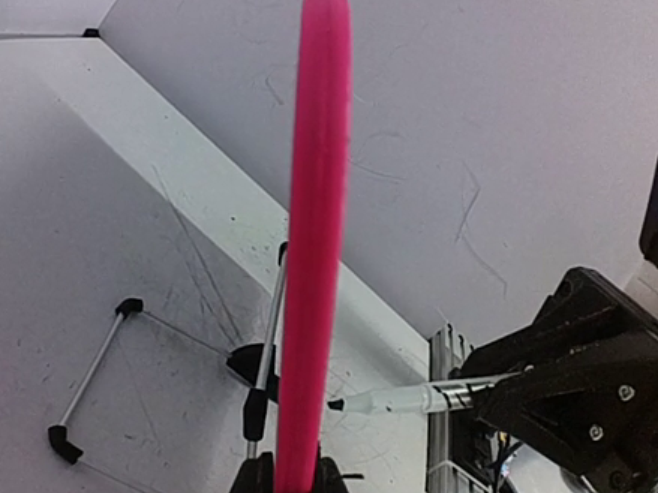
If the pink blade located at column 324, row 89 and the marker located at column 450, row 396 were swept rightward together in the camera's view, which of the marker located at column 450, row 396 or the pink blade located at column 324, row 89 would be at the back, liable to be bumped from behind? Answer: The pink blade.
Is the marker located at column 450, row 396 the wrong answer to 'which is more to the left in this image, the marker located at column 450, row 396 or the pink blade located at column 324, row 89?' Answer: Yes.
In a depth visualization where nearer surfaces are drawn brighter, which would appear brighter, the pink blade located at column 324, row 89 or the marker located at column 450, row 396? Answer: The pink blade.
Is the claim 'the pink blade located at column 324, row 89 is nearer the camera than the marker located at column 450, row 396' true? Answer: Yes.
